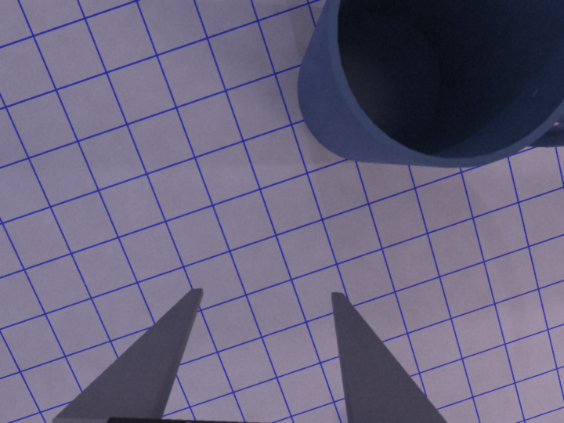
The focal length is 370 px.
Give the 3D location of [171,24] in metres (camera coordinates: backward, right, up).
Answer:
(-0.203, -0.062, 0.104)

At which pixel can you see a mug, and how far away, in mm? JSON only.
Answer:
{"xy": [435, 80], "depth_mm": 211}

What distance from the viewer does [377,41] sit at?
20.6 cm

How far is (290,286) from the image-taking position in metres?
0.229

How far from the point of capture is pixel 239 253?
22.5 cm

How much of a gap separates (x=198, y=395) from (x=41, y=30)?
23.6 centimetres

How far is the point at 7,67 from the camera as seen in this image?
20.3 centimetres

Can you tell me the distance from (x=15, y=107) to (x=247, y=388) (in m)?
0.218

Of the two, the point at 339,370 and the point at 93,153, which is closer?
the point at 93,153

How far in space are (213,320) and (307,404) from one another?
8.5 centimetres

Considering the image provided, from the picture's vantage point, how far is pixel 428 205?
226mm

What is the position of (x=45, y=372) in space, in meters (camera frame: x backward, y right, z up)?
(-0.230, -0.149, -0.101)

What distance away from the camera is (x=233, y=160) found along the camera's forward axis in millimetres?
216

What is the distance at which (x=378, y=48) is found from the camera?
8.13 inches

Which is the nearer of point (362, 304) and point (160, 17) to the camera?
point (160, 17)

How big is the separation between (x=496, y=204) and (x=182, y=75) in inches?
8.05

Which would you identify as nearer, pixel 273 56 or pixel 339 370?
pixel 273 56

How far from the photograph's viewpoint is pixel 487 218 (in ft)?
0.751
